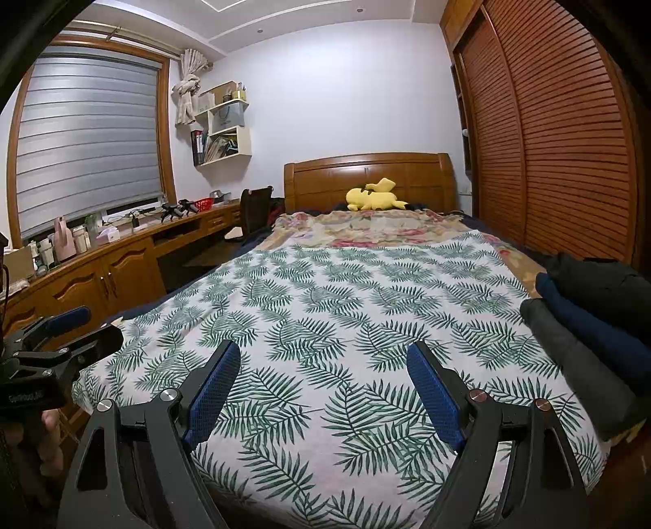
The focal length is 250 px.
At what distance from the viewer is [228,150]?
239.5cm

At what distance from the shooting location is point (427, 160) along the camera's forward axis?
1.83 metres

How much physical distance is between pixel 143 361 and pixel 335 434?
1.421ft

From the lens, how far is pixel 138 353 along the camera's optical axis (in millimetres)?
472

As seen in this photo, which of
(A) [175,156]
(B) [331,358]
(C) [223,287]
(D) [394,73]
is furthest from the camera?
(A) [175,156]

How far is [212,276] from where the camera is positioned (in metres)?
0.95

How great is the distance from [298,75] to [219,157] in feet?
3.89

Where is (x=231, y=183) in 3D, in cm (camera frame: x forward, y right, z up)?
(248.9, -94.2, 93.9)

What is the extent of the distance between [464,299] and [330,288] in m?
0.36

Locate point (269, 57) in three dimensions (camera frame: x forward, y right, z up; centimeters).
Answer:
(193.2, -53.7, 217.7)

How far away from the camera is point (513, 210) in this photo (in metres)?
1.00

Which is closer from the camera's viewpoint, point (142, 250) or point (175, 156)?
point (142, 250)

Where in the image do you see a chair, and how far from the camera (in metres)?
(254, 208), 1.658 metres

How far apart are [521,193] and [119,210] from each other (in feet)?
8.62

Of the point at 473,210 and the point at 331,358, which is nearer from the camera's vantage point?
the point at 331,358

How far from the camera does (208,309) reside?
67.6 cm

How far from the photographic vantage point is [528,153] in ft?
2.47

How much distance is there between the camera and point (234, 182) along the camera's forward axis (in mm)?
2475
